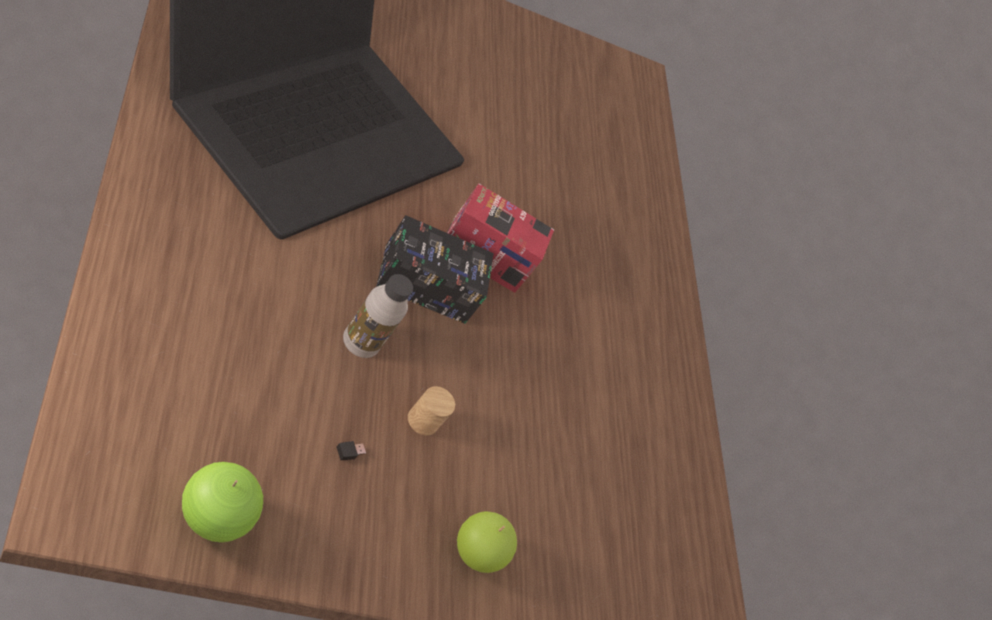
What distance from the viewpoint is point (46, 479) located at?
1146mm

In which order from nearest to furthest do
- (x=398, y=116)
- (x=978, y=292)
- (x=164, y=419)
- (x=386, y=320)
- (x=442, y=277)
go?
(x=164, y=419) < (x=386, y=320) < (x=442, y=277) < (x=398, y=116) < (x=978, y=292)

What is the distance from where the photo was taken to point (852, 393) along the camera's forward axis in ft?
9.305

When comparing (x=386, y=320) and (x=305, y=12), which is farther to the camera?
(x=305, y=12)

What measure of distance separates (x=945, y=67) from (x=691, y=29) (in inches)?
47.16

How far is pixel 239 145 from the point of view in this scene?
1.492 metres

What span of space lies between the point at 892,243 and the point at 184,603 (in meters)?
2.289

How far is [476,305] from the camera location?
1.485 m

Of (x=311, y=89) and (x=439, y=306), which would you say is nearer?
(x=439, y=306)

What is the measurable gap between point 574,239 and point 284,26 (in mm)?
507

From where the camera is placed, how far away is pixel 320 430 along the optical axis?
1.323 m

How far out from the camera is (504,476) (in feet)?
4.616

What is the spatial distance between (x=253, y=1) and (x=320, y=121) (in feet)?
0.585

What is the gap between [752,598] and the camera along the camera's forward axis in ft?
7.618

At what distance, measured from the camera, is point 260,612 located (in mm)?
1836

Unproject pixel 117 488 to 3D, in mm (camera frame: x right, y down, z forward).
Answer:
(-381, 180, 1174)

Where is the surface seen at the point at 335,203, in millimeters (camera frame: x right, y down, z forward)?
(-208, -138, 1512)
